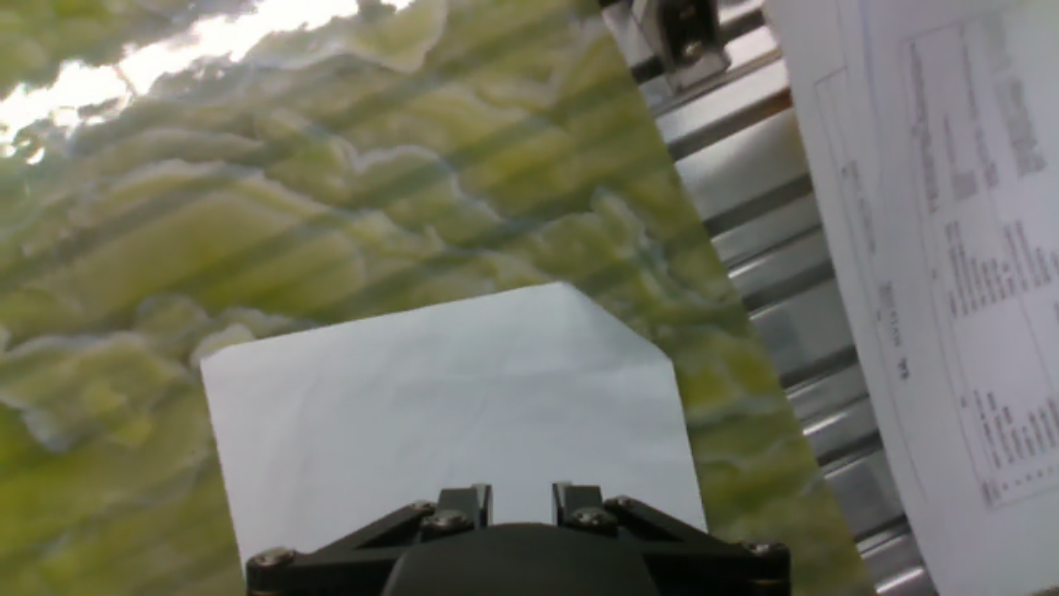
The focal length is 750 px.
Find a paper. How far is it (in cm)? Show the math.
Position in the image: (502, 389)
Edges: (215, 433), (679, 403)
Apparent span = √((679 − 215)² + (433 − 403)²) = 465 px
True span ≈ 21.3 cm
Depth = focal length × true span / apparent span = 750 × 21.3 / 465 = 34.4 cm
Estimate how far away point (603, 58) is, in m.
0.350
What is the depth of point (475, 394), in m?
0.343
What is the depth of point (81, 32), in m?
0.351
